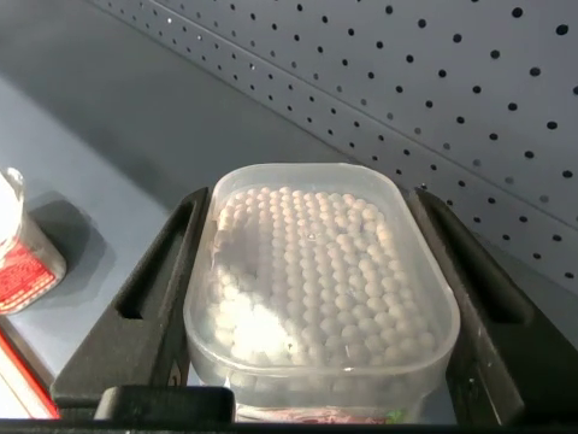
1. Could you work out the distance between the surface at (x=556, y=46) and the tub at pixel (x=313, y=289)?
~22.9 cm
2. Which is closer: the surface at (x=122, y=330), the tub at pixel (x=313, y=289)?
the surface at (x=122, y=330)
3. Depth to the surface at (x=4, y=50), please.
~47.0 cm
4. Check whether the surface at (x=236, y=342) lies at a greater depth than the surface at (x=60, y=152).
no
